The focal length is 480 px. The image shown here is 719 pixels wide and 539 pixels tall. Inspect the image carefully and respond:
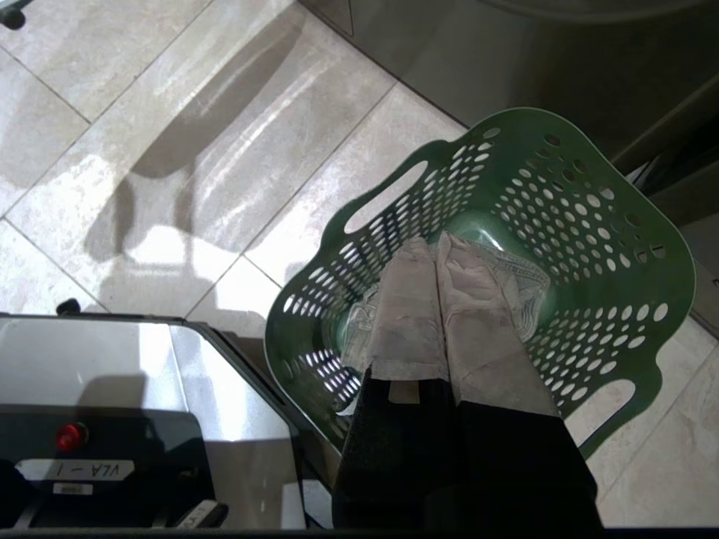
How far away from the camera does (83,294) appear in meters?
0.80

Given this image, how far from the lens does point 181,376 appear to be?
1.702 feet

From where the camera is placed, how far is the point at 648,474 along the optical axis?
0.70 metres

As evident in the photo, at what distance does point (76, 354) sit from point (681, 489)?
2.755 ft

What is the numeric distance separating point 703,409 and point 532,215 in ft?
1.50

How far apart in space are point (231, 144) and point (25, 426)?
486mm

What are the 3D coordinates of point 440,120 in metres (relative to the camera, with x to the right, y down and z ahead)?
(0.133, -0.244, 0.783)

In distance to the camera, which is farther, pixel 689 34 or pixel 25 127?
pixel 25 127

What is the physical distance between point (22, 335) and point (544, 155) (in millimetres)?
575

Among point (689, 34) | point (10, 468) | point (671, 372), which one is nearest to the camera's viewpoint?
point (689, 34)

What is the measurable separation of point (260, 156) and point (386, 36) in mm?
276

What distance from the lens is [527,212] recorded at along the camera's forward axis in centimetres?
56.5

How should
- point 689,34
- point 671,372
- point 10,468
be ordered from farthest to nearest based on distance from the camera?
point 671,372
point 10,468
point 689,34

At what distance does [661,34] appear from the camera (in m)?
0.38

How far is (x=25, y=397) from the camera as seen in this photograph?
0.53m

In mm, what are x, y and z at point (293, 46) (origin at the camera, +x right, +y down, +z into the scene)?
(-111, -379, 827)

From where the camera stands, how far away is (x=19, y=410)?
525 millimetres

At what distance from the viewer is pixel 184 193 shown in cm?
80.5

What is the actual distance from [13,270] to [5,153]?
197 millimetres

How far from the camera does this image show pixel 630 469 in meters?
0.70

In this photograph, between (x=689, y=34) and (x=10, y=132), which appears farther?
(x=10, y=132)

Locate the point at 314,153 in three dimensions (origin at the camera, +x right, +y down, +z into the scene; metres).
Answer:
(-0.071, -0.188, 0.791)

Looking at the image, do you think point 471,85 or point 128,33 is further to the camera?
point 128,33
